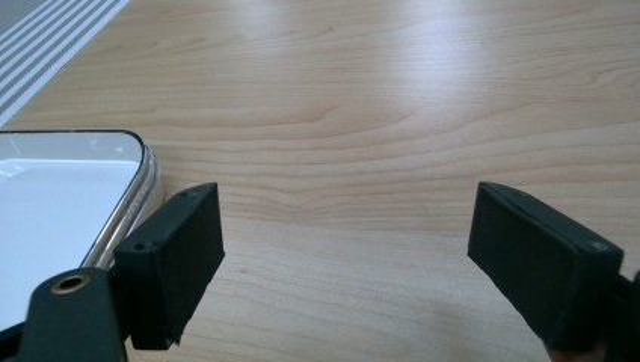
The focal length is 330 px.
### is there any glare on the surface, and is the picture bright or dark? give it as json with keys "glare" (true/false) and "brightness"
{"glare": true, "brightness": "bright"}

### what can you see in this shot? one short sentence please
a white tray with a dark rim, a grey and white striped area in the corner, a wood-grain surface and two black gripper fingers.

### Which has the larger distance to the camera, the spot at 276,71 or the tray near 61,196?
My answer is the spot at 276,71.

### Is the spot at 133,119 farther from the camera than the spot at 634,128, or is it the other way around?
The spot at 133,119 is more distant.

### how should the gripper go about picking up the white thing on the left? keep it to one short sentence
move over to the left, pinch it by its raised rim and keep it level as you lift.

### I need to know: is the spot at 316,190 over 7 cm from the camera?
Yes

